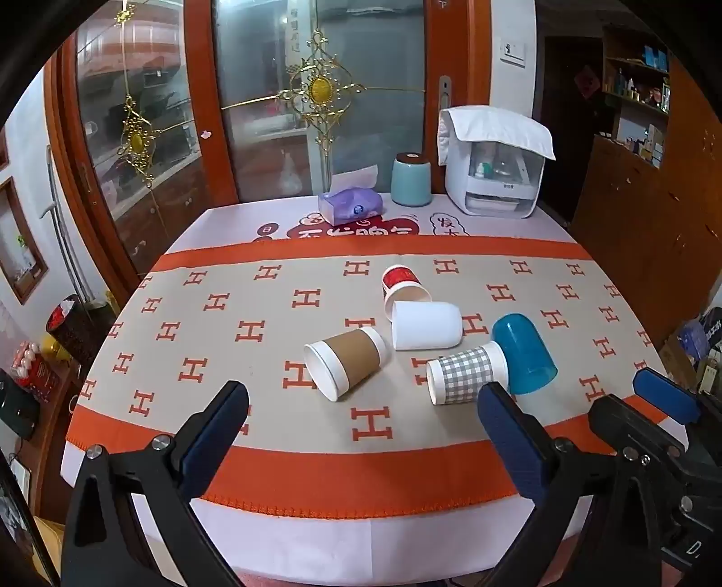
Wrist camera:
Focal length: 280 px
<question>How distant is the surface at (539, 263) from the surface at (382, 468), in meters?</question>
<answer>0.527 m</answer>
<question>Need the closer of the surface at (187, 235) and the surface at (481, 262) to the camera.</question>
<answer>the surface at (481, 262)</answer>
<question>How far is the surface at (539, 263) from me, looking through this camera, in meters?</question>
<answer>0.518 m</answer>
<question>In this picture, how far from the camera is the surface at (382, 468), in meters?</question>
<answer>0.264 m</answer>
